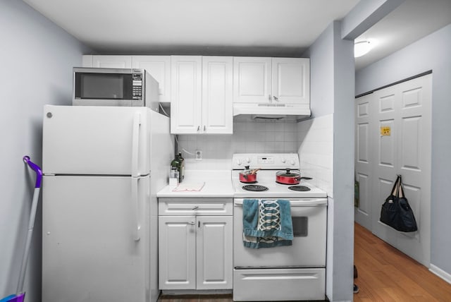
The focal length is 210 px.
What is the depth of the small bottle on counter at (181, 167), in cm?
238.6
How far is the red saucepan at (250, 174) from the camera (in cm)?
227.5
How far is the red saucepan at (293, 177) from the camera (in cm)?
225.0
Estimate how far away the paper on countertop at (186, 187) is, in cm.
210.7
